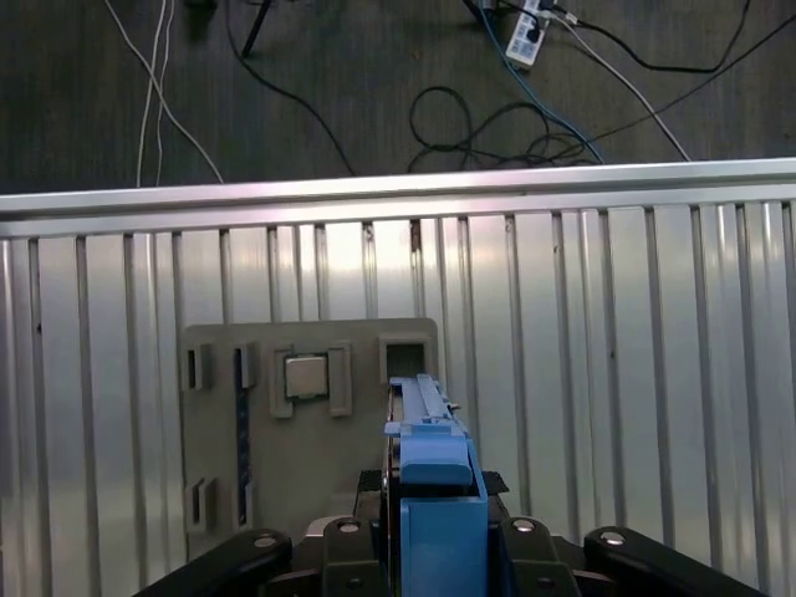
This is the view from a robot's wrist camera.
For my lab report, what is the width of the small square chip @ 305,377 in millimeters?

About 33 millimetres

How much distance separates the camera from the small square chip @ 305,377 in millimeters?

About 393 millimetres

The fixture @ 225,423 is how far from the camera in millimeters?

About 399 millimetres

